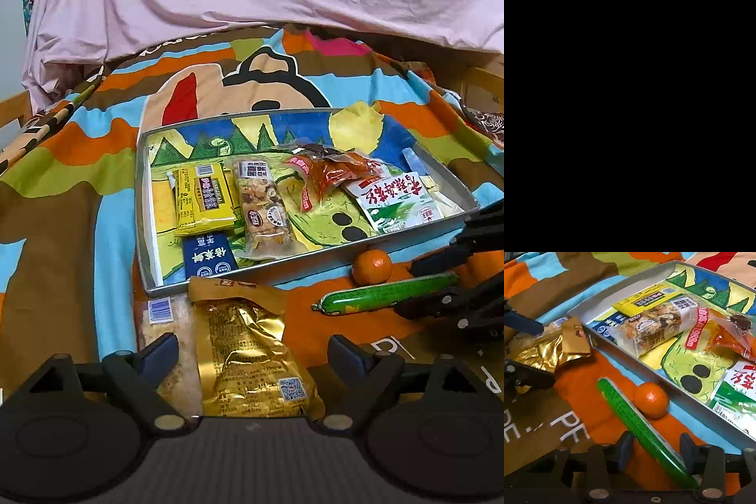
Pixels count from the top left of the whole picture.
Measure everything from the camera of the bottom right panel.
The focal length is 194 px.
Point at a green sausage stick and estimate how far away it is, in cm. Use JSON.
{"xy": [643, 433], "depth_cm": 14.9}
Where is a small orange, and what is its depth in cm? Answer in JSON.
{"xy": [651, 399], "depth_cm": 16.7}
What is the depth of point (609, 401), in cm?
17.4
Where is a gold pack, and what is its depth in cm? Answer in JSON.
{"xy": [550, 350], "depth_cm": 18.2}
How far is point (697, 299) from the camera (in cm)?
24.8
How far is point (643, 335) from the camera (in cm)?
20.9
